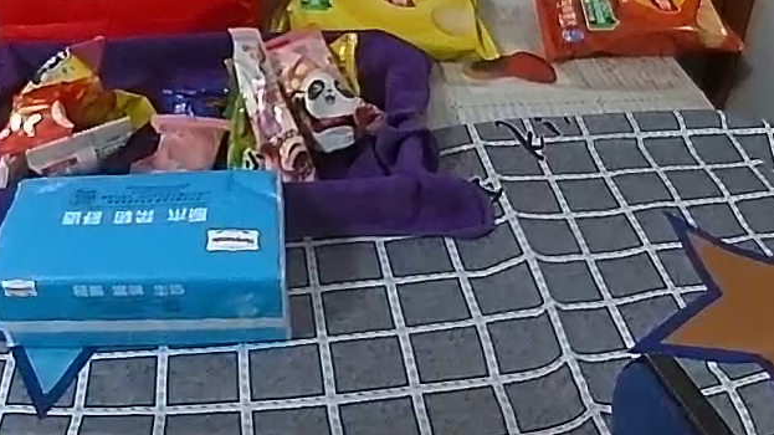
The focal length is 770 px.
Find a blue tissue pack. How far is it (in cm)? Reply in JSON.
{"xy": [102, 260], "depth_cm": 37.4}
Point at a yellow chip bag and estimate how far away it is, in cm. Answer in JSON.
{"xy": [426, 8], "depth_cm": 64.8}
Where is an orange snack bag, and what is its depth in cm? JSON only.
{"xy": [593, 3], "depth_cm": 65.2}
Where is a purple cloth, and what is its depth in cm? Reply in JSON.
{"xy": [385, 187], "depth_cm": 44.9}
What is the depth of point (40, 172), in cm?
44.2
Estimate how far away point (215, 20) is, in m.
0.619
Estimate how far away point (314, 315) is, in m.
0.415
